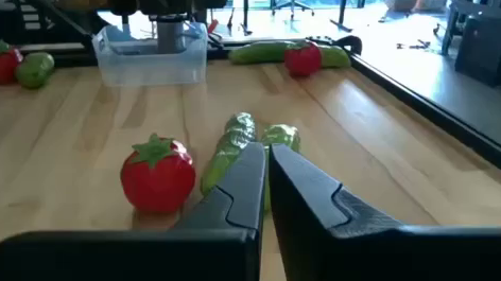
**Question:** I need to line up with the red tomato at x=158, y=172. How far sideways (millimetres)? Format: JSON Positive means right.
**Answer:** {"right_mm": -82}

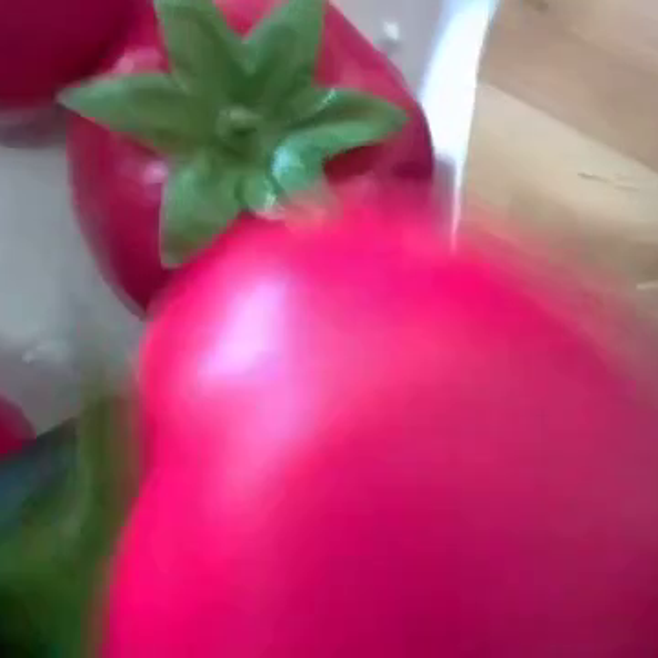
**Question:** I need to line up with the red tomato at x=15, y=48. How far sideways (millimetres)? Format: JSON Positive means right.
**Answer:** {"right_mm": -63}

